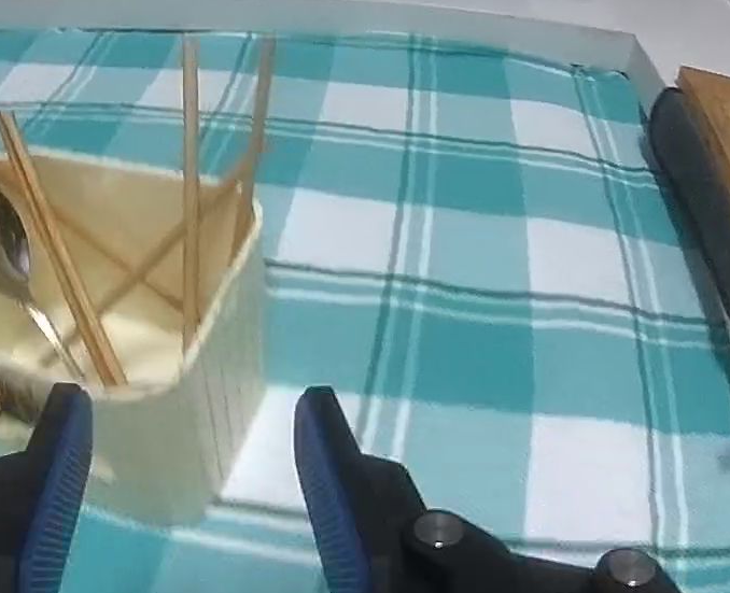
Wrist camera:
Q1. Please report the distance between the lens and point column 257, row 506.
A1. Its depth is about 32.5 cm.

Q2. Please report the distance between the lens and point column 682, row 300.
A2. Its depth is about 45.0 cm.

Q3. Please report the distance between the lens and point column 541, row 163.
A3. Its depth is about 54.0 cm.

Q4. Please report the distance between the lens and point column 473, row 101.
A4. Its depth is about 59.9 cm.

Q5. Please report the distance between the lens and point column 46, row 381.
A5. Its depth is about 22.3 cm.

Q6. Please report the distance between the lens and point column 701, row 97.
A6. Its depth is about 49.4 cm.

